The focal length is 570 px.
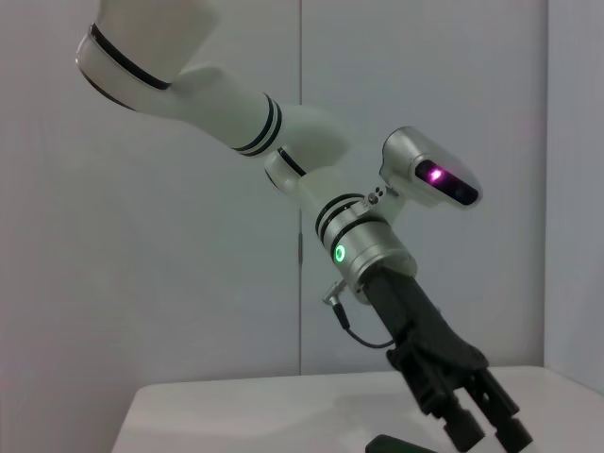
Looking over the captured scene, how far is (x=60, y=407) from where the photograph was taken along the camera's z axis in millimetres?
717

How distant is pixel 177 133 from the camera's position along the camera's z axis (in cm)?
70.2

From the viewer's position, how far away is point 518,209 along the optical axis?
814 mm

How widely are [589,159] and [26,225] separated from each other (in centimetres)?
70.8

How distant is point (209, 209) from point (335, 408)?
0.944ft

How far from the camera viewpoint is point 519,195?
811mm

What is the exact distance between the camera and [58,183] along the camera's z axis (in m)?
0.684

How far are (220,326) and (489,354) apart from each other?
389mm

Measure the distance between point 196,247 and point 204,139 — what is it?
13.7cm

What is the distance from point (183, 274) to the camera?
726 mm

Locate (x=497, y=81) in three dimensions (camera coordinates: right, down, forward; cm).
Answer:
(25.6, -19.9, 78.1)

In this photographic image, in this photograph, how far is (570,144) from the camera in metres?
0.785

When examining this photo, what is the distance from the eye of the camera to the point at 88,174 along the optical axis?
69.0cm

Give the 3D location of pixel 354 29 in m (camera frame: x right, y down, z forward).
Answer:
(0.058, -0.252, 0.730)

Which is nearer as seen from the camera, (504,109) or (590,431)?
(590,431)

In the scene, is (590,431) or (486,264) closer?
(590,431)

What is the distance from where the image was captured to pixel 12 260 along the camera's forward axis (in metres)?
0.685

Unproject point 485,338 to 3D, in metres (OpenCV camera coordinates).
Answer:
(0.254, 0.159, 0.826)

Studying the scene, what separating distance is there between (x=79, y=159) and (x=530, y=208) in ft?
1.986

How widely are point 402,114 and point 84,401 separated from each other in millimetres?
548
